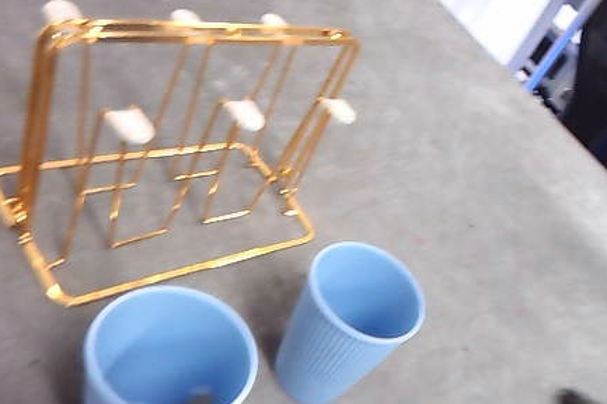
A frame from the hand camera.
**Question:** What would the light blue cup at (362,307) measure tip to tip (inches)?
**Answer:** Approx. 4.7 inches

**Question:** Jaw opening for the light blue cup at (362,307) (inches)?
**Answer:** Approx. 2.8 inches

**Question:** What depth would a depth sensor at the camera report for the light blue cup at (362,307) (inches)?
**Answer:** Approx. 18.4 inches

